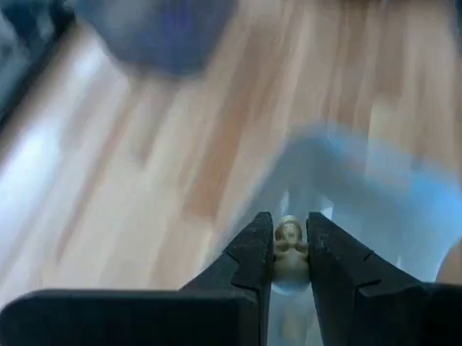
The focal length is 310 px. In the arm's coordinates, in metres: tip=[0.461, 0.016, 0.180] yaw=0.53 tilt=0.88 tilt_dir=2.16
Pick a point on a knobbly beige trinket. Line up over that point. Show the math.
Knobbly beige trinket: at (289, 252)
Going straight down, the gripper lands at: (288, 305)
Error right in the picture ~ -0.002 m
Error up in the picture ~ -0.011 m, after correcting for the viewing angle (in raw pixels, the point is above the landing spot)
Picture right, in the arm's axes = (cos(yaw), sin(yaw)) = (cos(0.53), sin(0.53)) = (0.863, 0.506)
Picture up, in the arm's axes = (-sin(yaw), cos(yaw)) = (-0.506, 0.863)
Move = error right * picture right + error up * picture up = -0.002 * (0.863, 0.506) + (-0.011) * (-0.506, 0.863) = (0.004, -0.011) m
Target = tip + move = (0.461, 0.016) + (0.004, -0.011) = (0.465, 0.005) m
Length of the move = sqrt(0.004**2 + (-0.011)**2) = 0.012 m
Lined up to begin with (within 0.02 m)? 0.012 < 0.02, so yes
